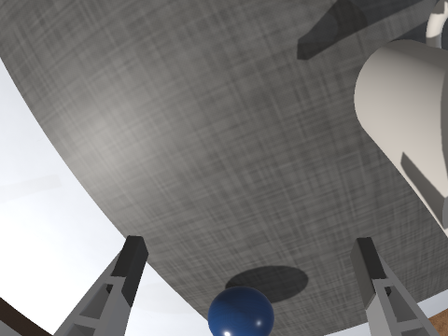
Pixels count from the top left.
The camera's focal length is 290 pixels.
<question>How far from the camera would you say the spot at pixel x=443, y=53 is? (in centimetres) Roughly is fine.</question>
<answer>Around 11 centimetres.</answer>
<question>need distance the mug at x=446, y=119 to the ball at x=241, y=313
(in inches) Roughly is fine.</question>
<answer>Looks like 9 inches.</answer>
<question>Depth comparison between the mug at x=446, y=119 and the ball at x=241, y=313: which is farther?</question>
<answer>The ball, by depth.</answer>
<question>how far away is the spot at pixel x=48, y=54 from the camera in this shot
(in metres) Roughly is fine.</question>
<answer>Around 0.17 metres.</answer>
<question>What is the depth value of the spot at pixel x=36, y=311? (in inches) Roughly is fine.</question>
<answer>I'd say 15 inches.</answer>
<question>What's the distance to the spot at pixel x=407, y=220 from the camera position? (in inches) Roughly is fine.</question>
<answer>It's 9 inches away.</answer>
